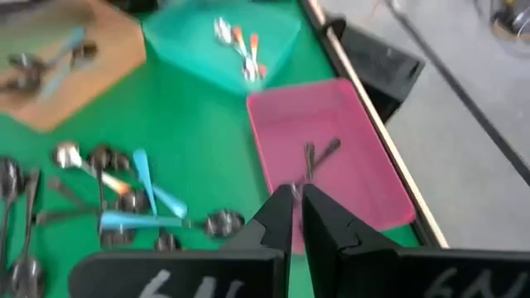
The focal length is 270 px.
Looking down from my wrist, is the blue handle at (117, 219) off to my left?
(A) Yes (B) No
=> A
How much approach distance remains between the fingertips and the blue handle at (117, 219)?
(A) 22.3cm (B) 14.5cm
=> A
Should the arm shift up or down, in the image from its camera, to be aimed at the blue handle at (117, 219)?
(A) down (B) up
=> A
